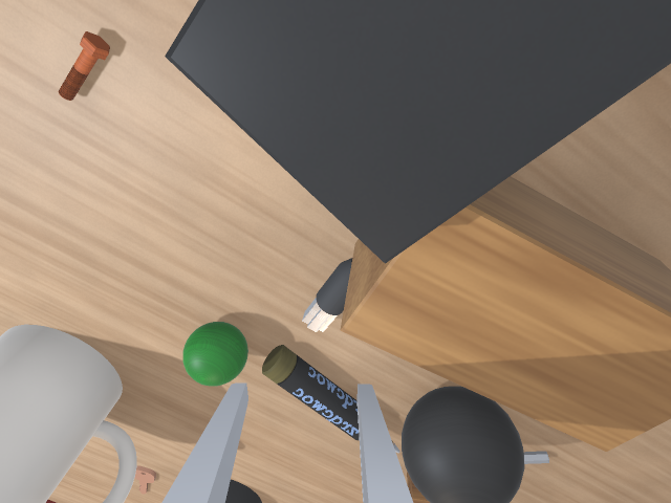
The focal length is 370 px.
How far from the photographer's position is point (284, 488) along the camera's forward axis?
293 mm

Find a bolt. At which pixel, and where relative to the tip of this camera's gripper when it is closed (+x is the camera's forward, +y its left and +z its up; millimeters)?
(84,64), offset (-2, 75, 114)

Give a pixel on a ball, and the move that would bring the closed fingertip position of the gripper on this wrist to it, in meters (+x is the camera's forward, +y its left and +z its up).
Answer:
(215,353), offset (0.044, 0.045, 0.001)

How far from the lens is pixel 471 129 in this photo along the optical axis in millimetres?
63

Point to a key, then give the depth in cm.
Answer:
(145, 478), 31.0 cm

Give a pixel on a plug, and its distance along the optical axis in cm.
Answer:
(329, 299), 16.2 cm

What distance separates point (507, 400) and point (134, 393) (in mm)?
232

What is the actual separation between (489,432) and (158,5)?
0.205 metres

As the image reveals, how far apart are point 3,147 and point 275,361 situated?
0.152 meters

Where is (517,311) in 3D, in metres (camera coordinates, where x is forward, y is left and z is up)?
(0.103, -0.050, -0.017)

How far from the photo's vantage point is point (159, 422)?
0.265 meters

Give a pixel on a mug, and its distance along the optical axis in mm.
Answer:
[55, 412], 198 mm

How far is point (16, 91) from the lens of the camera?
5.69 inches

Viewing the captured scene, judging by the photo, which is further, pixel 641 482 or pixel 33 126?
pixel 641 482

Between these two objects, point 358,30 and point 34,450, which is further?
point 34,450

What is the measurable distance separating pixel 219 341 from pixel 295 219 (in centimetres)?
7.0

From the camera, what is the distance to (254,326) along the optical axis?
0.649ft

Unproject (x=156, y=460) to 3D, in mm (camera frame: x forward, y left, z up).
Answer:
(297, 142, -166)

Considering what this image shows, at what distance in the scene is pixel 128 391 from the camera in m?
0.248

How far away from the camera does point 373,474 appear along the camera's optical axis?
0.316 feet

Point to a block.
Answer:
[527, 314]

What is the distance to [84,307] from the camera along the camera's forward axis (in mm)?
208
